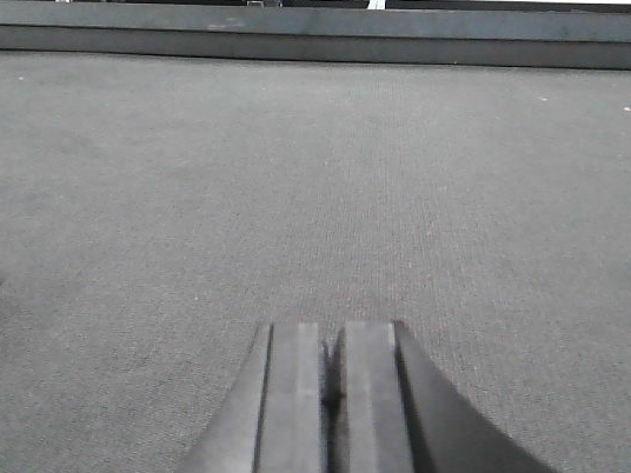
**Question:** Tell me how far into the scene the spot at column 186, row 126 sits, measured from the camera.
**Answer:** ~25.5 inches.

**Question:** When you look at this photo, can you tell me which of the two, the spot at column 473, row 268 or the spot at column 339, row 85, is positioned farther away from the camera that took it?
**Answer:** The spot at column 339, row 85.

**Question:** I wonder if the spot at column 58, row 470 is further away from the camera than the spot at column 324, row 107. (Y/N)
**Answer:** N.

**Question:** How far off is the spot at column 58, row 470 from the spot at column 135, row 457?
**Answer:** ~1.2 inches.

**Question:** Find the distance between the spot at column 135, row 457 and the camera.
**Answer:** ~10.3 inches.

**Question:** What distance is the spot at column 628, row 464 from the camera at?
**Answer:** ~10.2 inches.

